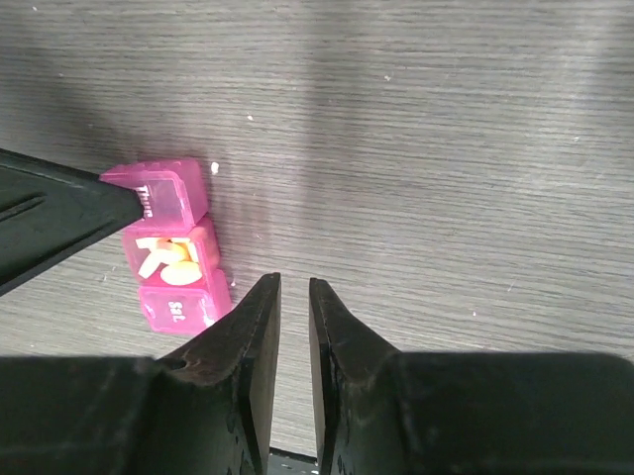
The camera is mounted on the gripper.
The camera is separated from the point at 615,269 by 6.9 inches.
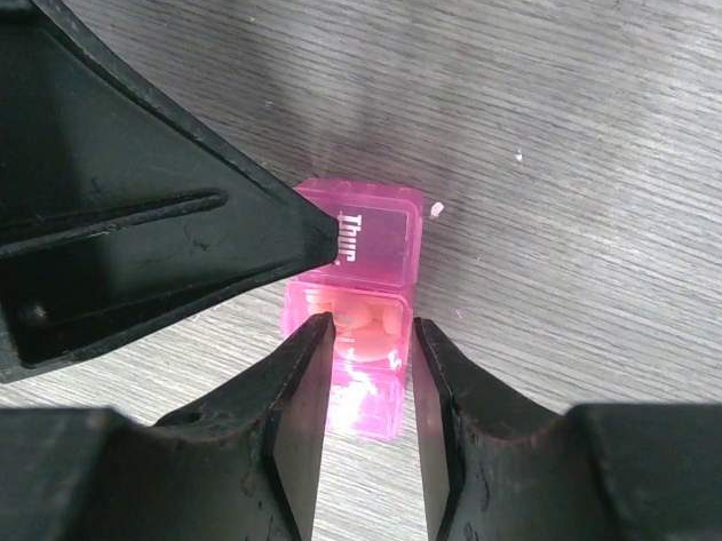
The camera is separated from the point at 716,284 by 5.7 inches.
